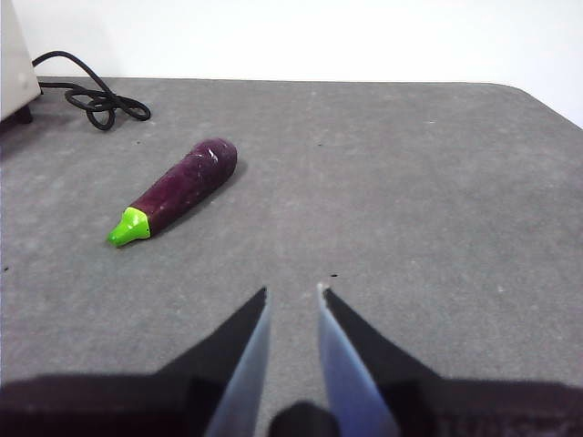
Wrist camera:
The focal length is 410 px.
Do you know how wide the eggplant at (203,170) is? Approx. 3.6 centimetres.
